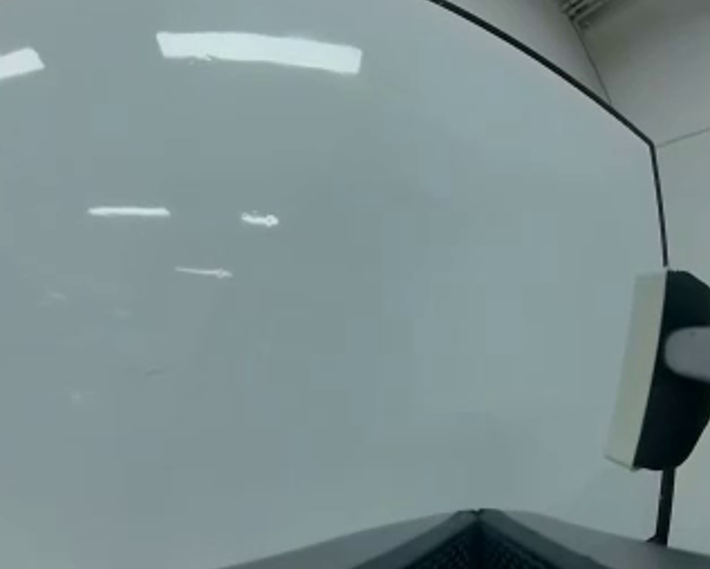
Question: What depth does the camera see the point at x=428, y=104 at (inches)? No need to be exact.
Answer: The depth is 16 in.

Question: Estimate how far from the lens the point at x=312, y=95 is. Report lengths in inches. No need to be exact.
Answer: I'd estimate 15 in.

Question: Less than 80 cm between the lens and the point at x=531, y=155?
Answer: yep

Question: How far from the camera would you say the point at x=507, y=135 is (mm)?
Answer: About 433 mm.

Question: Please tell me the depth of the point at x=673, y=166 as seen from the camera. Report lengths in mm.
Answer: I'd say 926 mm.

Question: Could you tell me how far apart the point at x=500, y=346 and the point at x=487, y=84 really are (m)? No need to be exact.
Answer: About 0.38 m.

